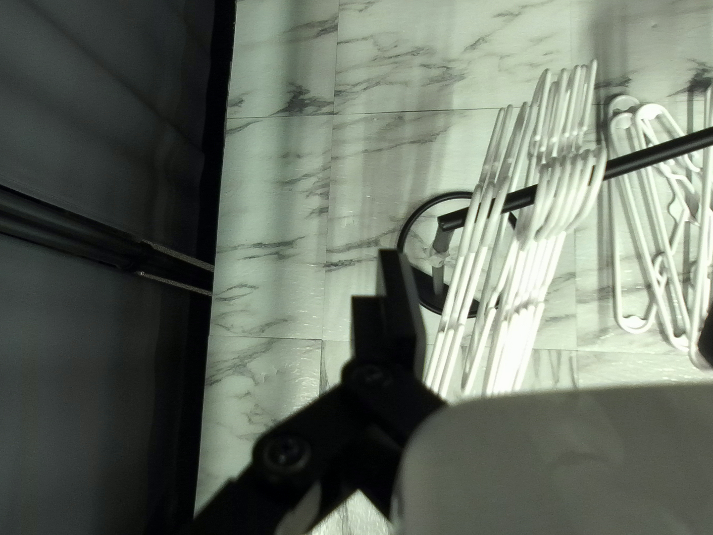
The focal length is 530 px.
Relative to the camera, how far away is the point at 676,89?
0.686m

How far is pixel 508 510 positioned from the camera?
69mm

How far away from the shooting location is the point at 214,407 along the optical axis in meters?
0.698

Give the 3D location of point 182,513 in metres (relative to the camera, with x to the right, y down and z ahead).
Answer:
(-0.267, 0.379, 0.816)

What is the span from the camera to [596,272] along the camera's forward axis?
0.660 m

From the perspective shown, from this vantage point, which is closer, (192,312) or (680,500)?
(680,500)

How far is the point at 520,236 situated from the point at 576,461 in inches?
12.25

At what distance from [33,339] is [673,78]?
2.633 feet

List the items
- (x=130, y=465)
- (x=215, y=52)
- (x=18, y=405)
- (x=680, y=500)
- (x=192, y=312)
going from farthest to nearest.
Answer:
(x=215, y=52) → (x=192, y=312) → (x=130, y=465) → (x=18, y=405) → (x=680, y=500)

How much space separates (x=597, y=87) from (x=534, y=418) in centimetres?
72.4

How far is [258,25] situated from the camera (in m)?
0.798

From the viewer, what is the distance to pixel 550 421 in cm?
7.9

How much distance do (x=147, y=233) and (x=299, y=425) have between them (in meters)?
0.728

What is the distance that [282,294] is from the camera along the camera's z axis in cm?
71.4

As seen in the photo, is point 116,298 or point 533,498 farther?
point 116,298

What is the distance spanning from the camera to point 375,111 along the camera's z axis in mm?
744

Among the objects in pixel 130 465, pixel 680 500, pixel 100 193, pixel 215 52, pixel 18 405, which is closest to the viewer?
pixel 680 500

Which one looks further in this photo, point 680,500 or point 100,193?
point 100,193

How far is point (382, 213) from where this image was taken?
71.4 cm

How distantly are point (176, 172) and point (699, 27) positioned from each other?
0.735m

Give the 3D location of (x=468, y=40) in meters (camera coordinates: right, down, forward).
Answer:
(0.149, -0.302, 0.741)

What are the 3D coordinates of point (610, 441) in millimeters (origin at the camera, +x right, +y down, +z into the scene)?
(35, 24, 76)
